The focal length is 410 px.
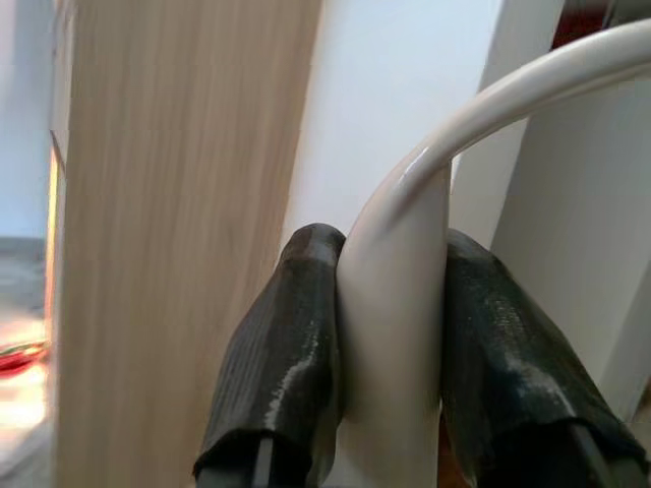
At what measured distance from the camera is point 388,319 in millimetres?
69

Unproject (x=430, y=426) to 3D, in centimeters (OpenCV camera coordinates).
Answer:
(2.0, 3.5, 7.6)

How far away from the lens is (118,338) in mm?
849

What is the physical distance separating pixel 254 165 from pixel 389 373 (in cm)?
86.4

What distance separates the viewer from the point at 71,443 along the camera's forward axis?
33.91 inches

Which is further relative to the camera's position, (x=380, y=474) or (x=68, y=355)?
(x=68, y=355)

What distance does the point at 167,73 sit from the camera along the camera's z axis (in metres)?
0.777

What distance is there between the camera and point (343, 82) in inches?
32.52

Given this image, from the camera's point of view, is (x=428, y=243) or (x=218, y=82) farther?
(x=218, y=82)

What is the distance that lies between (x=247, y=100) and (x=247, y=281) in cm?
40.7

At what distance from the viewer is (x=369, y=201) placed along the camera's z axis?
69mm

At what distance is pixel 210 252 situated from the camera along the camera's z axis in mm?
899

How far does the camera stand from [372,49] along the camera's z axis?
767 mm

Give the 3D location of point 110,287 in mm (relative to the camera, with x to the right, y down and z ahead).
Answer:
(-428, 98, 816)

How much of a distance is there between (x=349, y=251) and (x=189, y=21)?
33.66 inches

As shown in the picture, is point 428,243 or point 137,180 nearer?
point 428,243

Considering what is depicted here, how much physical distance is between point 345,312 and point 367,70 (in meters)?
0.780
